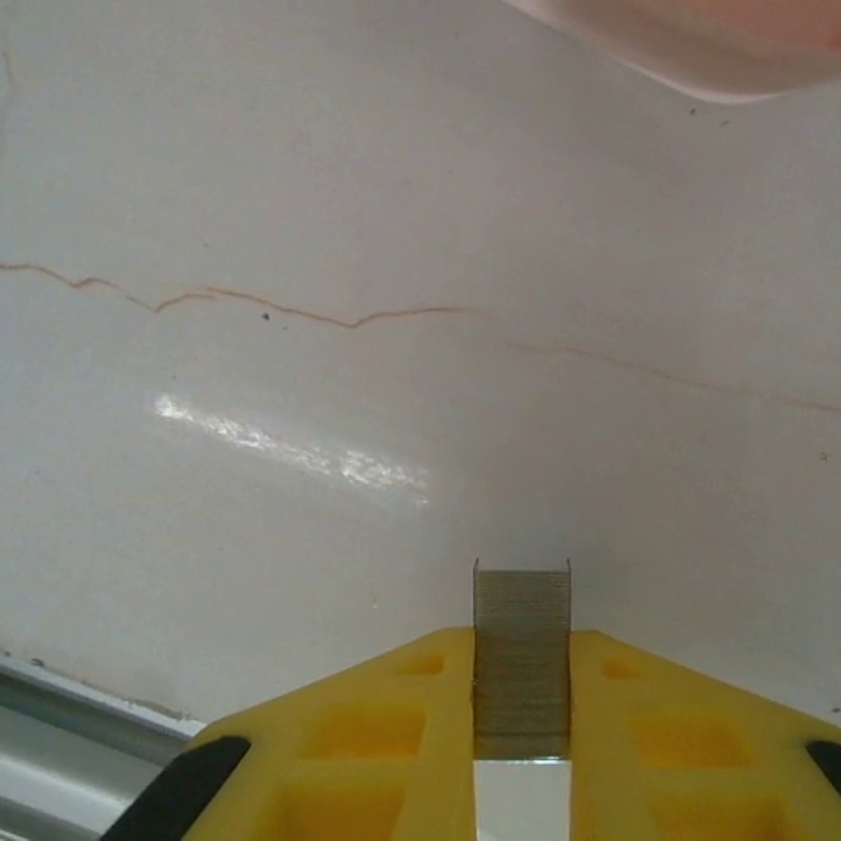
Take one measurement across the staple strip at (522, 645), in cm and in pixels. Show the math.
True size: about 2.4 cm
Endpoints: (522, 570), (522, 761)
Size in the image = 761 - 570 = 191 px
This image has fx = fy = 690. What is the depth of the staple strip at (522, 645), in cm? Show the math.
Distance = focal length * true size / size in the image = 690 * 2.4 / 191 = 8.7 cm
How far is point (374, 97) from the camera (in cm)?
9.5
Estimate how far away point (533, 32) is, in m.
0.091
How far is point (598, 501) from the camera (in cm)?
10.4
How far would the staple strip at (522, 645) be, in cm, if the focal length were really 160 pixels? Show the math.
Distance = focal length * true size / size in the image = 160 * 2.4 / 191 = 2.0 cm
